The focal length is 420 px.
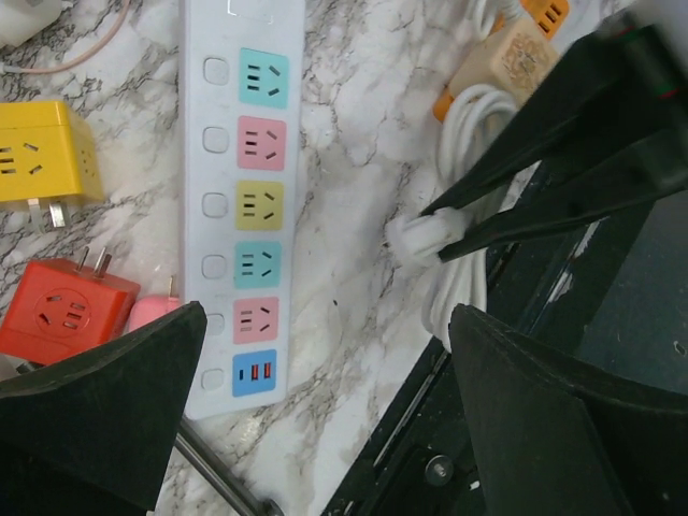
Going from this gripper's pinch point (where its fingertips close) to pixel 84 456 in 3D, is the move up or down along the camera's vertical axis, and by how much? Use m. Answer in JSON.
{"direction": "down", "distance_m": 0.019}

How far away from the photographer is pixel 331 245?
1.218 feet

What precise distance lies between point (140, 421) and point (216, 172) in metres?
0.202

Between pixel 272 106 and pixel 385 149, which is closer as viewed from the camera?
pixel 272 106

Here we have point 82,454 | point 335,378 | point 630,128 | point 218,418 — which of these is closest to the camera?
point 82,454

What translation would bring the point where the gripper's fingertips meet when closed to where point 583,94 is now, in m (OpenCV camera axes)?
(0.099, -0.085, 0.014)

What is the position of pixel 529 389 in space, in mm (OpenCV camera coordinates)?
(37, 26, 86)

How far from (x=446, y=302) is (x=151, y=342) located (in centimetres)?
19.2

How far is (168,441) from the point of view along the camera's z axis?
120 mm

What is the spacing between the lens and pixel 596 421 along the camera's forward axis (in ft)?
0.207

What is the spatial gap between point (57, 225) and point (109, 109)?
0.100 m

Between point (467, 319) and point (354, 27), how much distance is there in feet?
1.086

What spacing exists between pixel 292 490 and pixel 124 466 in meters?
0.315

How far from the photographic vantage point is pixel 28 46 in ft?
0.989

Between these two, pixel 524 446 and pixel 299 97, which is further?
pixel 299 97

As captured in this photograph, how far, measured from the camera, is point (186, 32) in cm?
25.2

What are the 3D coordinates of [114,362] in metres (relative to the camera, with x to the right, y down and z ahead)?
(-0.052, 0.022, 0.093)

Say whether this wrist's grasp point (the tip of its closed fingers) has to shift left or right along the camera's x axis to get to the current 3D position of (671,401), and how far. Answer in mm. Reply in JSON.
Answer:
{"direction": "right", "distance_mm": 58}

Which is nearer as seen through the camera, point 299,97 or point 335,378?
point 299,97

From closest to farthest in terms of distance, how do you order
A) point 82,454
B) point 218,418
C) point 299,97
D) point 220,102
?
point 82,454
point 220,102
point 299,97
point 218,418

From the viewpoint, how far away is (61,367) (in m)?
0.091

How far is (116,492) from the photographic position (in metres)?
0.092

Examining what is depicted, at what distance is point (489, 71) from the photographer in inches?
12.04

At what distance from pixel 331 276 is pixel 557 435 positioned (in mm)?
303

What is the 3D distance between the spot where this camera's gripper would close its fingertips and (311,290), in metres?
0.220

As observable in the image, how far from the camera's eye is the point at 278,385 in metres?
0.331

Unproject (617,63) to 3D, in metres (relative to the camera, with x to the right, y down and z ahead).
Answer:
(0.103, -0.076, 0.159)
